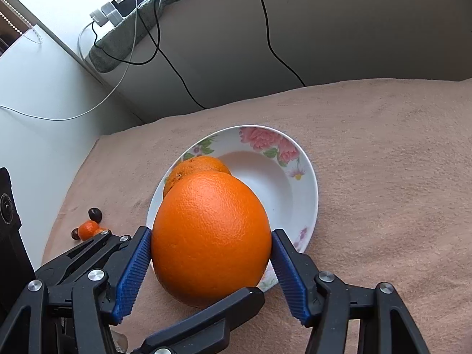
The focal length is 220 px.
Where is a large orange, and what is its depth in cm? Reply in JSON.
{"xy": [210, 234], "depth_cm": 9.3}
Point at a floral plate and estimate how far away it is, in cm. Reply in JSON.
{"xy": [260, 156], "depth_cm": 21.4}
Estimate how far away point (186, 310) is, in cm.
18.4
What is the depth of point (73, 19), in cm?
44.2
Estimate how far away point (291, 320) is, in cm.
13.5
